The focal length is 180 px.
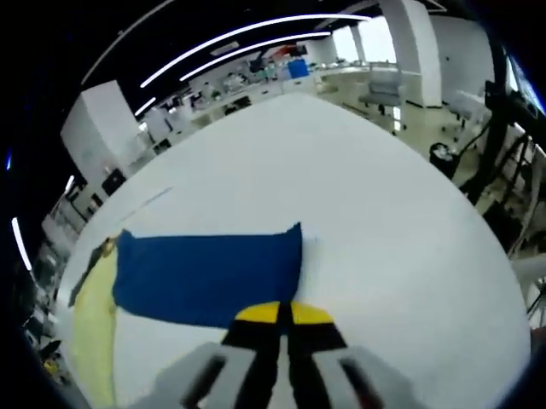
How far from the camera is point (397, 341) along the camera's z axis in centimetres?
8.1

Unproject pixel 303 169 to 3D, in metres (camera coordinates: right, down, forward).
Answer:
(0.029, -0.070, 0.239)

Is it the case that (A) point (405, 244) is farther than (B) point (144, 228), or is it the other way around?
(B) point (144, 228)

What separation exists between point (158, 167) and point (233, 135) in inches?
16.15

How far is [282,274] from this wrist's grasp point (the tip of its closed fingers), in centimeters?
2.2

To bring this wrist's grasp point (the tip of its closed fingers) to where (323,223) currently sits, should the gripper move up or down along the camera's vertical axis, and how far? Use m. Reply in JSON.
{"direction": "up", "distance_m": 0.052}

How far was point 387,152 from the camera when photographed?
0.213 meters

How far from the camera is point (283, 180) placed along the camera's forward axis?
0.235 m

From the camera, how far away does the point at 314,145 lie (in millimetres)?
279

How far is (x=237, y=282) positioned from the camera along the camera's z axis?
15.1 centimetres

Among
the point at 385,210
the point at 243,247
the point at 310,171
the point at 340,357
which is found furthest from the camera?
the point at 310,171

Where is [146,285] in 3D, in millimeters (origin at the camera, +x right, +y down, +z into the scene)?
(-183, 89, 179)

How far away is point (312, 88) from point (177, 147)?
6.026ft

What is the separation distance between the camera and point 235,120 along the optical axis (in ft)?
2.093

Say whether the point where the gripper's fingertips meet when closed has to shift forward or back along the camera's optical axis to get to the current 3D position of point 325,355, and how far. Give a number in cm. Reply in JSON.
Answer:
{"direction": "back", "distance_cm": 7.1}

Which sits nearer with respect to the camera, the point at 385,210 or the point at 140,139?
the point at 385,210

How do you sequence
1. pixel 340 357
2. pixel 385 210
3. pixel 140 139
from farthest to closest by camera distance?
1. pixel 140 139
2. pixel 385 210
3. pixel 340 357

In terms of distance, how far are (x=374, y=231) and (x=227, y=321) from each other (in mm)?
149

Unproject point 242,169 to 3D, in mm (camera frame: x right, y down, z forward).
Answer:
(-68, -88, 295)

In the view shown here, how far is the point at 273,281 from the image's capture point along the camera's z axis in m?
0.142

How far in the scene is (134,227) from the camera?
1.042 ft

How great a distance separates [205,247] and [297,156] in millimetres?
189

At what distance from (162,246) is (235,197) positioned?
13.5 cm

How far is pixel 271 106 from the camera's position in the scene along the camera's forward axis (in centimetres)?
61.2

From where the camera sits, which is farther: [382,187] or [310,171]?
[310,171]

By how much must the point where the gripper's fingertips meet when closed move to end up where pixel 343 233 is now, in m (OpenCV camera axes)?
(0.044, -0.044, 0.027)

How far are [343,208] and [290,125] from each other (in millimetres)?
301
